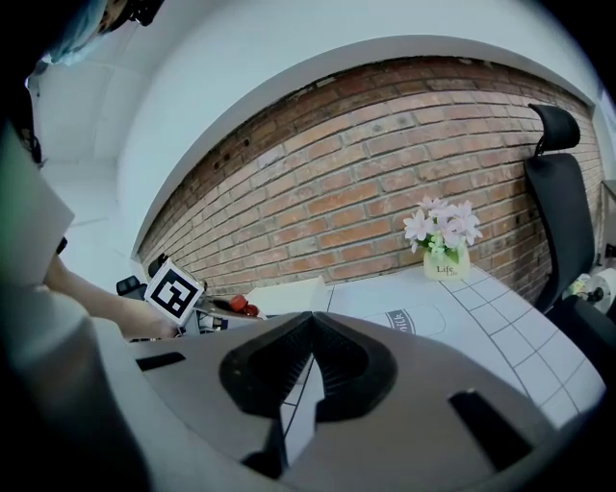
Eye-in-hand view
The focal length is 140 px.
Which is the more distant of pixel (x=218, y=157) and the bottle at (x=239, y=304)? My answer is pixel (x=218, y=157).
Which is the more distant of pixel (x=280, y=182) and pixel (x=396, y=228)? My answer is pixel (x=280, y=182).
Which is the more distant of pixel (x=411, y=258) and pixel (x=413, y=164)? My answer is pixel (x=411, y=258).
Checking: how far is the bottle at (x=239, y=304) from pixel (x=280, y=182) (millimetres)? Just about 411 millimetres.
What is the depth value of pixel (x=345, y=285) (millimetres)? 471 millimetres.
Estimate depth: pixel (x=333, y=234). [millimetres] Looks like 470 millimetres.
